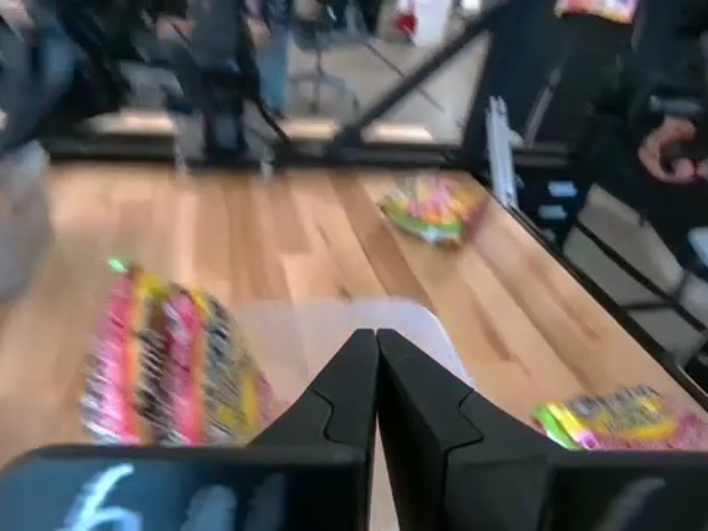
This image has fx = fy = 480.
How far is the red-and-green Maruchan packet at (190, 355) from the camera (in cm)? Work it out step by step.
Physical size ~ 7.5 cm
Opposite edges: (91, 353), (251, 357)
Size in the image = sqrt((251 - 91)**2 + (357 - 353)**2) = 160 px
Distance from the camera = focal length * physical size / size in the image = 480 * 7.5 / 160 = 22.5 cm
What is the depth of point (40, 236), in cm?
43.6
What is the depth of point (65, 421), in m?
0.304
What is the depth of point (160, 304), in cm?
25.1
